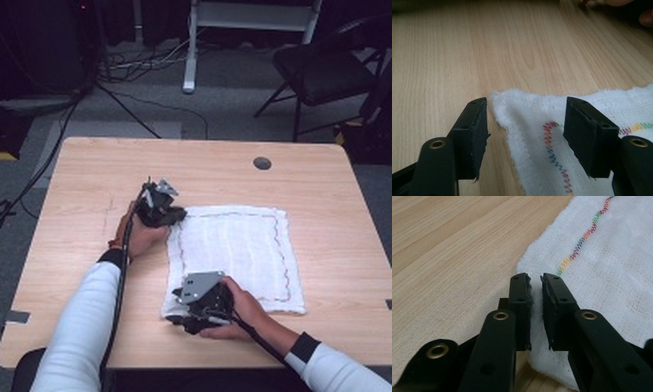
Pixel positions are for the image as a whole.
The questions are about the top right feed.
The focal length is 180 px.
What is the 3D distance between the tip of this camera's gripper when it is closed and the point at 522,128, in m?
0.016

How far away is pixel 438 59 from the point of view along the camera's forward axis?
0.136 meters

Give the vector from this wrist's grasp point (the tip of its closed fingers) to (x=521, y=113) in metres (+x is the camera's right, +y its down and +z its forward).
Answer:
(-0.003, 0.005, 0.011)

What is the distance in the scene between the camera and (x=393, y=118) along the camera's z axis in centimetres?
11.0

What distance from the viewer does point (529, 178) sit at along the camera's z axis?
0.346 ft

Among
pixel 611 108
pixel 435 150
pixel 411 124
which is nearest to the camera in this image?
pixel 435 150

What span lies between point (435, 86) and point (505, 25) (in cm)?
8.4

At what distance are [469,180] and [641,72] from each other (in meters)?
0.162

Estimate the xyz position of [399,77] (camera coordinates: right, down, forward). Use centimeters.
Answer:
(-9.0, -1.5, 12.4)

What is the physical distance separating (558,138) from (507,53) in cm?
7.9

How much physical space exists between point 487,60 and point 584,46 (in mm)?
89

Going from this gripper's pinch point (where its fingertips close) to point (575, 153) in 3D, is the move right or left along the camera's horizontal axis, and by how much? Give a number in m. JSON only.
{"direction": "right", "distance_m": 0.023}

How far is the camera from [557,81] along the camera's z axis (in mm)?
142

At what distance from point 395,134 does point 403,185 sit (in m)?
0.062

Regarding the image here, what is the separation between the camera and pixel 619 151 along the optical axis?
0.067 meters

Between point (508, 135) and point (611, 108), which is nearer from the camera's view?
point (508, 135)

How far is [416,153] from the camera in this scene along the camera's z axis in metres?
0.102

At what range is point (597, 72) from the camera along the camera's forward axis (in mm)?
151

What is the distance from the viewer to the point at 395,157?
10.0 cm

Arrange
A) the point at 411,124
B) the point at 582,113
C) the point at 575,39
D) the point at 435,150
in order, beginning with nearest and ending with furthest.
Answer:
the point at 435,150
the point at 582,113
the point at 411,124
the point at 575,39

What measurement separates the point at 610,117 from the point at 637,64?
2.57 inches

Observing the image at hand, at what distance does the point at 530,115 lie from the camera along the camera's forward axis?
124 mm

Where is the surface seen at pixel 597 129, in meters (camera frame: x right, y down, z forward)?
(0.029, 0.012, 0.070)

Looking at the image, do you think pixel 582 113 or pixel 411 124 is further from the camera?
pixel 411 124

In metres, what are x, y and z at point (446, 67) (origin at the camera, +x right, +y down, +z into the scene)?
(-0.059, -0.024, 0.133)

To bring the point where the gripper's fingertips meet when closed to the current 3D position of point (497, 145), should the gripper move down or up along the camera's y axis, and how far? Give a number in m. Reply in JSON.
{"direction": "down", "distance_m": 0.024}
